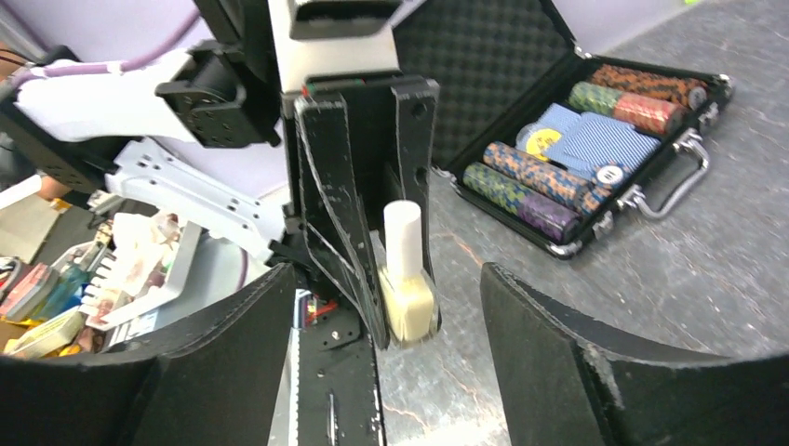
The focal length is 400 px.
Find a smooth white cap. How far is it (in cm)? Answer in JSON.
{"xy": [401, 211], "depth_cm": 16.9}
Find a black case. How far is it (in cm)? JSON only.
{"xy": [494, 46], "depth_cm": 59.2}
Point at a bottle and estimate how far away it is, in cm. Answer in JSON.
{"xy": [407, 283], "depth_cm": 18.1}
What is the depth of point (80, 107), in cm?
34.0
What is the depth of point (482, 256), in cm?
52.8
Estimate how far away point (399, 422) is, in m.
0.45
